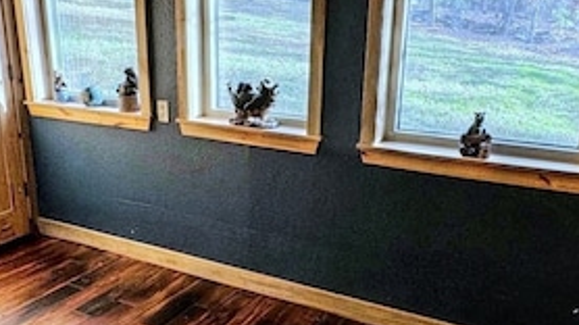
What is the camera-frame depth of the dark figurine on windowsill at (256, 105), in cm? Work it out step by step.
Edges: (228, 91), (278, 91)
Real size across the line of sight ≈ 25.7 cm
Size in pixels = 278 - 228 = 50 px
Focal length ≈ 520 px
Distance = focal length · real size / size in pixels = 520 · 25.7 / 50 = 267.3 cm
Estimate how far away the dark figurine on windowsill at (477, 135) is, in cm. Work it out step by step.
Edges: (479, 111), (479, 159)
Real size across the line of sight ≈ 20.4 cm
Size in pixels = 159 - 111 = 48 px
Distance = focal length · real size / size in pixels = 520 · 20.4 / 48 = 221.0 cm
